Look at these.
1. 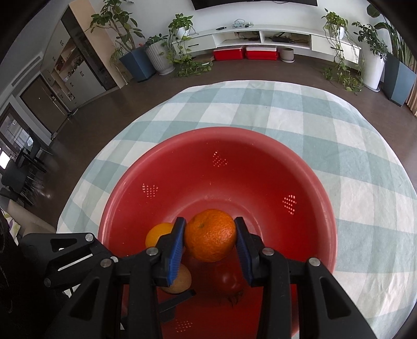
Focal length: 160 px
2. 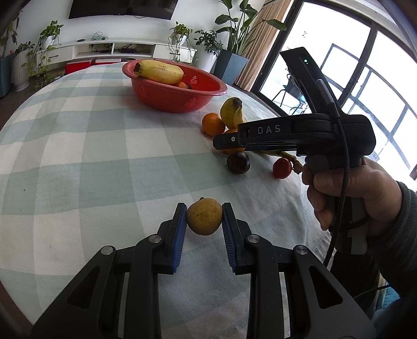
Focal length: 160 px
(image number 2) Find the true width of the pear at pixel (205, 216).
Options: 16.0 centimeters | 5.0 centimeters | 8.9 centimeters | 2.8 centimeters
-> 2.8 centimeters
